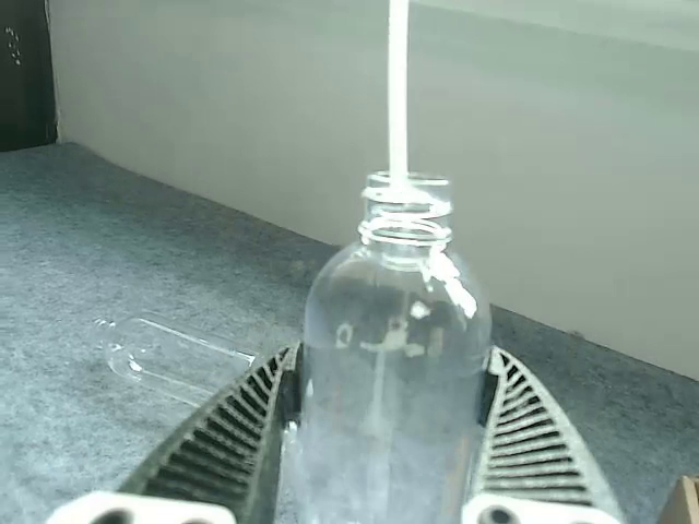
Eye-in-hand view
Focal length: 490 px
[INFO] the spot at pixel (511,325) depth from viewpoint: 442 mm.
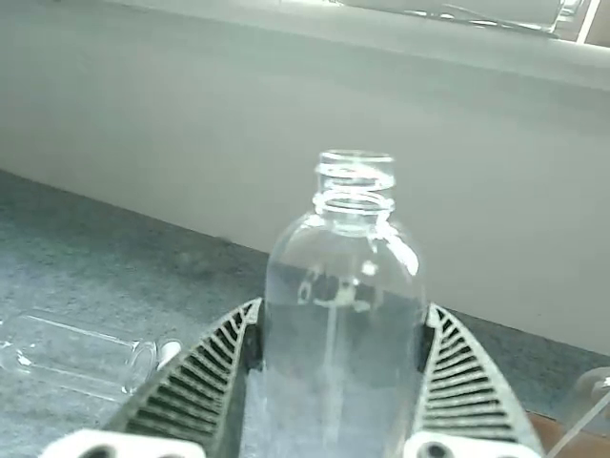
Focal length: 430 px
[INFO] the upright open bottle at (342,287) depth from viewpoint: 107 mm.
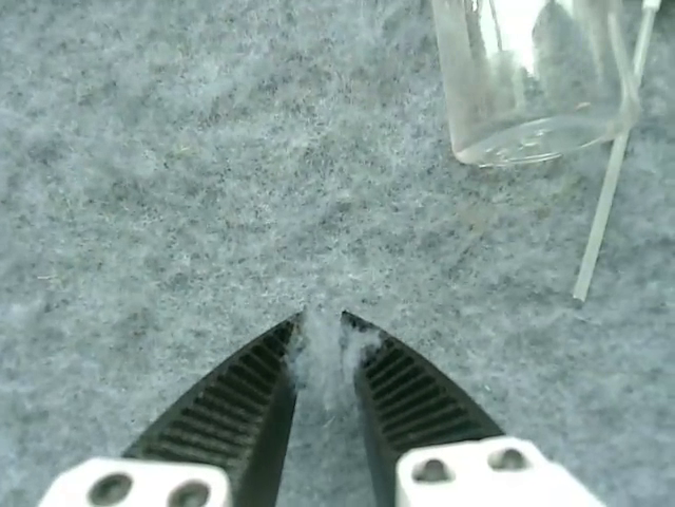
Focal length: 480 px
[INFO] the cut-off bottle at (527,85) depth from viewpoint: 106 mm.
